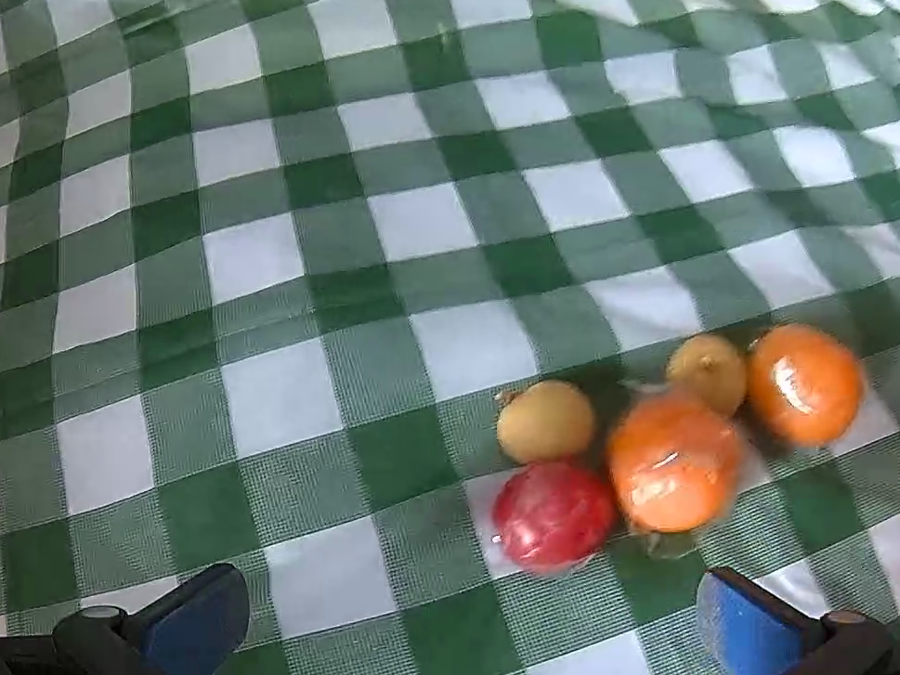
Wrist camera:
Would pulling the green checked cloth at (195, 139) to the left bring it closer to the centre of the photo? no
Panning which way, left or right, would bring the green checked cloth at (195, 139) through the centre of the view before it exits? left
